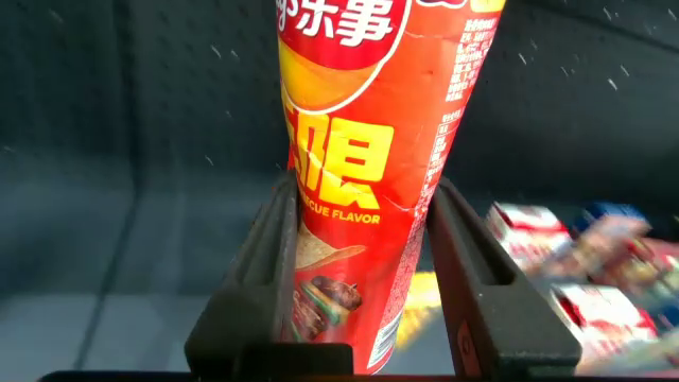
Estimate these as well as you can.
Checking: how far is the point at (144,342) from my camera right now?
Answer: 33.4 centimetres
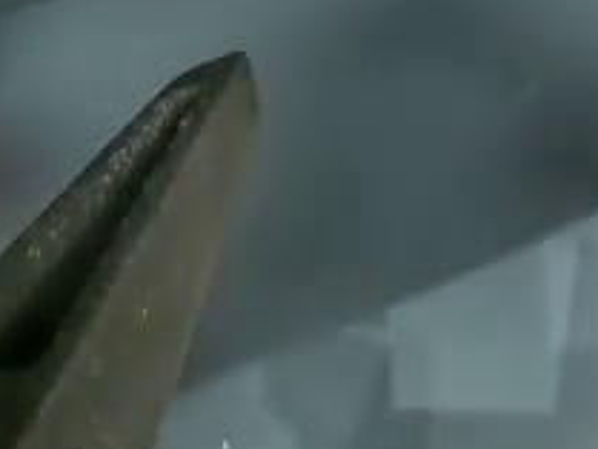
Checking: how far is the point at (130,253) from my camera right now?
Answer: 9.8 centimetres
